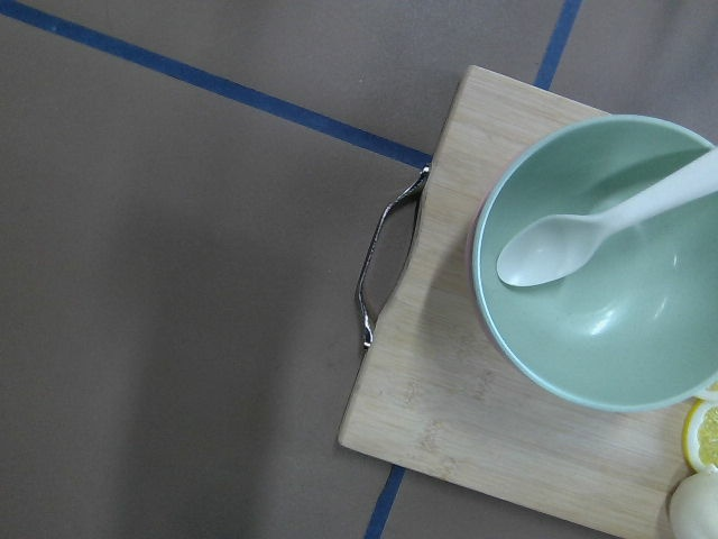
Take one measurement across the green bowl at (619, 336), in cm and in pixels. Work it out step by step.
Real span: about 13.1 cm
Edges: (594, 119), (594, 407)
Span in the image = 407 - 119 = 288 px
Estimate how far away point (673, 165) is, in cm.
25.4
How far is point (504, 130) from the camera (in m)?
0.302
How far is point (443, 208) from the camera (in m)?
0.304
